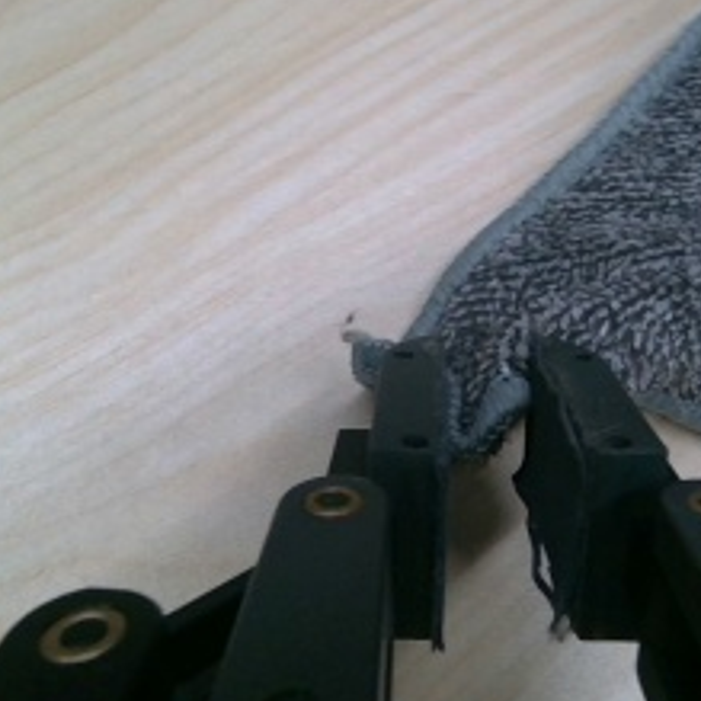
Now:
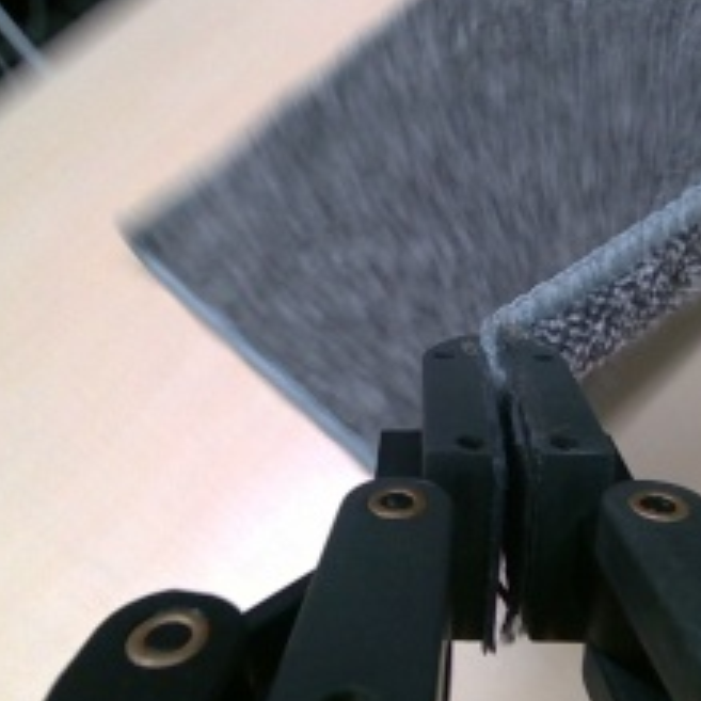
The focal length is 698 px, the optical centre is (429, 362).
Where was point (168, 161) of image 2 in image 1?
out of view
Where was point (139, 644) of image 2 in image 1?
on the gripper
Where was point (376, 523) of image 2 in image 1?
on the gripper
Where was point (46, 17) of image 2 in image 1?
out of view
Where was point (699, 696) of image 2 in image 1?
on the gripper
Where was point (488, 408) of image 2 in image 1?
on the gripper
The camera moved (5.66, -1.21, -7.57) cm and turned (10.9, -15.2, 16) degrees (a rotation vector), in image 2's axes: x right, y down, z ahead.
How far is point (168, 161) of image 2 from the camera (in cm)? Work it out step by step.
Match in image 1: out of view, so can't triangulate
Estimated depth ≈ 29.8 cm
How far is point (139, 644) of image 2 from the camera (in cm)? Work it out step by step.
Match in image 1: it moves with the camera, so can't triangulate
Estimated depth ≈ 5.8 cm
